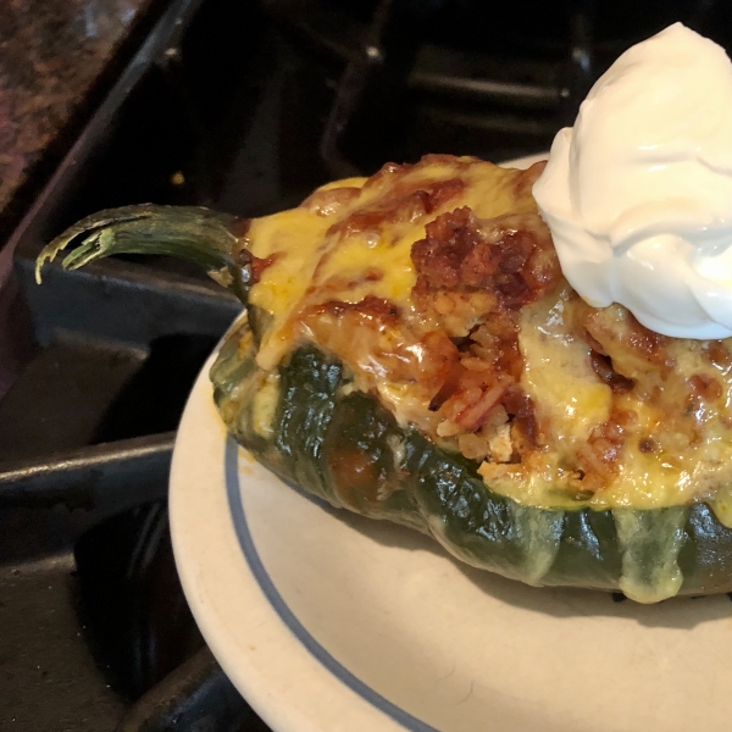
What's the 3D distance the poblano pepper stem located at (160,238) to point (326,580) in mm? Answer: 74 mm.
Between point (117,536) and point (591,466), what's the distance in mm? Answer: 119 mm.
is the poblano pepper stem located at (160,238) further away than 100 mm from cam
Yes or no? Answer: Yes.
